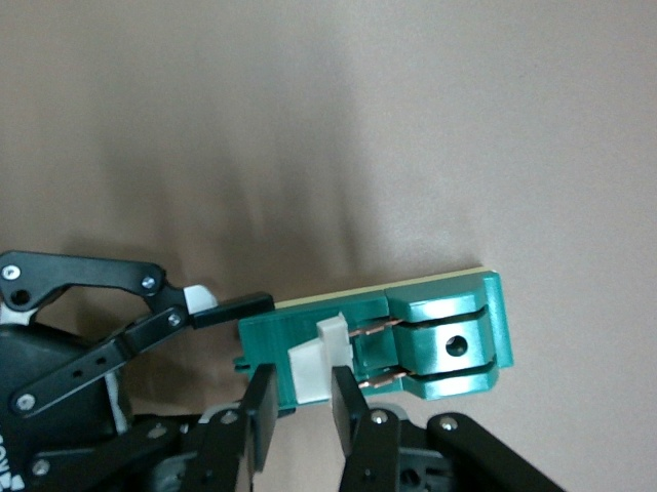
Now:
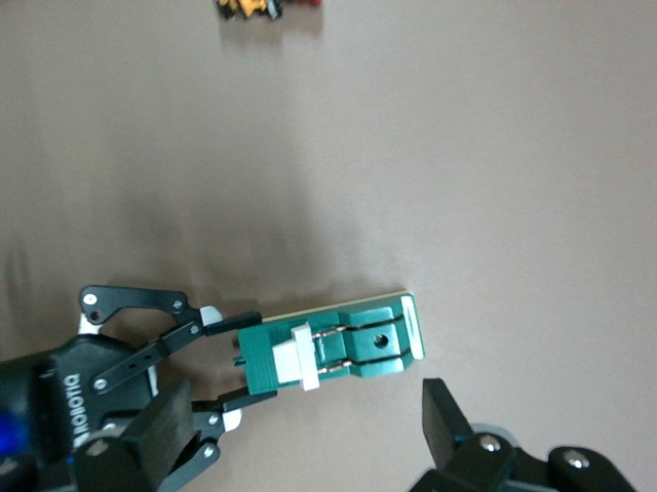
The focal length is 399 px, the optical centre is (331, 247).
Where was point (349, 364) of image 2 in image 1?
[402, 375]
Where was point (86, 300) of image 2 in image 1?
[6, 274]
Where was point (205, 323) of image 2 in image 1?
[192, 310]
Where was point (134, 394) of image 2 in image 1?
[84, 414]
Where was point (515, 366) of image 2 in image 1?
[640, 380]
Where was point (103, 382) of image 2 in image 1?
[29, 400]
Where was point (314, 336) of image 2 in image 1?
[352, 334]
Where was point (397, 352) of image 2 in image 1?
[481, 362]
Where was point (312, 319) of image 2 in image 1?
[349, 307]
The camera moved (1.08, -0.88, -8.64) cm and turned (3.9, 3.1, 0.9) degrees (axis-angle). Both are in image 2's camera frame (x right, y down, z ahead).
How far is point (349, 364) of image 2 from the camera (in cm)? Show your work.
In image 1: (402, 375)
Lens distortion: small
With the camera's turn undone = (402, 375) rotated by (-3.9, -3.1, -0.9) degrees = (384, 403)
Shift in y = 403 − 364 = 39 px
Pixels from centre = 403 − 247 = 156 px
Depth = (focal length × move down − pixels from centre × move ahead) / shift = (399 × (-0.88) − 156 × (-8.64)) / 39 = (-351.12 − (-1347.84)) / 39 = 996.72 / 39 = 25.6 cm
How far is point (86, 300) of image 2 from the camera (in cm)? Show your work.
In image 1: (6, 274)
Lens distortion: small
With the camera's turn undone = (6, 274) rotated by (-3.9, -3.1, -0.9) degrees = (-34, 309)
Shift in x = -34 − 86 = -120 px
Pixels from centre = -34 − 331 = -365 px
Depth = (focal length × move right − pixels from centre × move ahead) / shift = (399 × 1.08 − (-365) × (-8.64)) / (-120) = (430.92 − 3153.6) / (-120) = -2722.68 / (-120) = 22.7 cm
